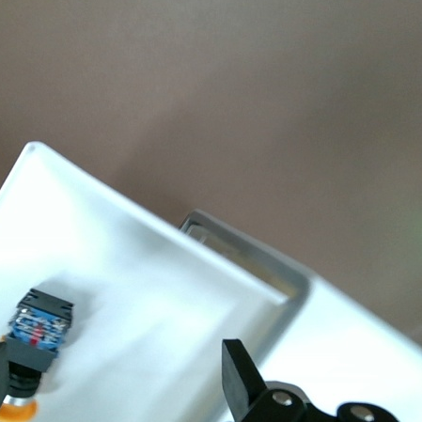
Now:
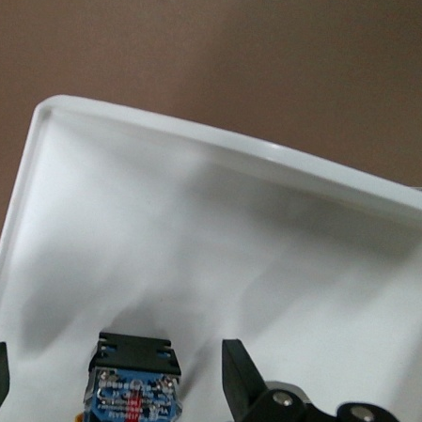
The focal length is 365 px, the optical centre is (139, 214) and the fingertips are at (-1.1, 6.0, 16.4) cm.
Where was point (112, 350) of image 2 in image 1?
[34, 298]
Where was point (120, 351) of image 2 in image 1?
[39, 300]
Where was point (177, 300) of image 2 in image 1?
[86, 283]
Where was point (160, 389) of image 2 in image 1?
[55, 326]
